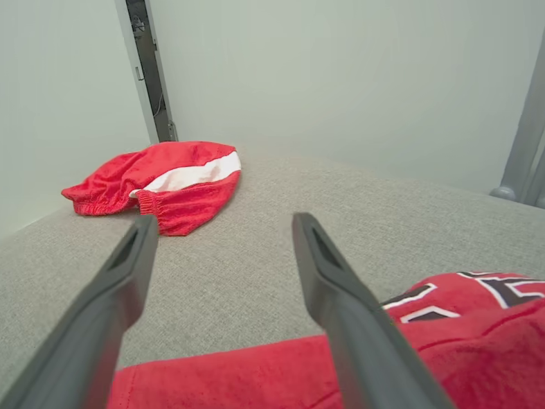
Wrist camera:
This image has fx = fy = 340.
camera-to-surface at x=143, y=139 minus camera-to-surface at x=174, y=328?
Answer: The offset in depth of the surface at x=143, y=139 relative to the surface at x=174, y=328 is 65.7 cm.
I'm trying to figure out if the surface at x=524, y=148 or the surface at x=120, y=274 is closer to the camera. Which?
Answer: Between the surface at x=524, y=148 and the surface at x=120, y=274, the one more in the foreground is the surface at x=120, y=274.
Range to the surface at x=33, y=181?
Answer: The distance from the camera to the surface at x=33, y=181 comes out to 73.5 cm.
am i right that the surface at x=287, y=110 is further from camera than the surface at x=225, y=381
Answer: yes
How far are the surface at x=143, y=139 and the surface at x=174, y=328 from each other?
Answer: As the crow flies, the surface at x=143, y=139 to the surface at x=174, y=328 is 77.0 cm.
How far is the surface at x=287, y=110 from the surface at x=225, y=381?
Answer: The 3D distance between the surface at x=287, y=110 and the surface at x=225, y=381 comes to 75.2 cm.
